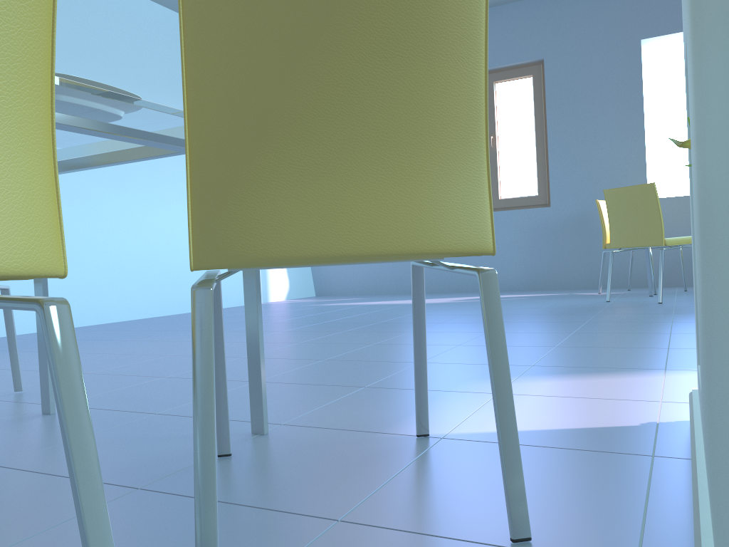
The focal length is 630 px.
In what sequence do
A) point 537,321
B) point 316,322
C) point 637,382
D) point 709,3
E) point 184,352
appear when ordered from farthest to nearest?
1. point 316,322
2. point 537,321
3. point 184,352
4. point 637,382
5. point 709,3

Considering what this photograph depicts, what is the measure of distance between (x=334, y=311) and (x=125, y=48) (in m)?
2.53

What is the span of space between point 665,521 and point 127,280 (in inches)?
167

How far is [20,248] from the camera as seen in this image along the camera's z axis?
0.47 meters

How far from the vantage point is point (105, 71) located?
14.7ft

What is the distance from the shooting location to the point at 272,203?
2.31 ft

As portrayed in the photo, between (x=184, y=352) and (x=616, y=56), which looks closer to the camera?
(x=184, y=352)

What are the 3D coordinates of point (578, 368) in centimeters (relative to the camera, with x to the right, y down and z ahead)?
(60, 27, 177)

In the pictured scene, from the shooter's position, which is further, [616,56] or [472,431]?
[616,56]

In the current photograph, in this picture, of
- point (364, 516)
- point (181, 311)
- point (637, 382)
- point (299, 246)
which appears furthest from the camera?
point (181, 311)

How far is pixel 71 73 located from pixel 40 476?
3864 millimetres

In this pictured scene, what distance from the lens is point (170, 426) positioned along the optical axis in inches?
53.0

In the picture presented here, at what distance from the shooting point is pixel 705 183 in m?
0.41

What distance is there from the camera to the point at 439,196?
739mm

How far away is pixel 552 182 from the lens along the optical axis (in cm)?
537

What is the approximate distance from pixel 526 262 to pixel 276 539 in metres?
4.99

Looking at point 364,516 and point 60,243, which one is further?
point 364,516

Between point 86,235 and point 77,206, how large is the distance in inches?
7.7

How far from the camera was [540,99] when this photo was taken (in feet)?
17.8

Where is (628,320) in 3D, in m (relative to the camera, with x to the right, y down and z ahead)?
(1.21, 0.21, 2.89)

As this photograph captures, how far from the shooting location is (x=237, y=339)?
9.62 feet

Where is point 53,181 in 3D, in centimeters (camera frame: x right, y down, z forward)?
(-25, -7, 51)

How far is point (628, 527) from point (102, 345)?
2.72 metres
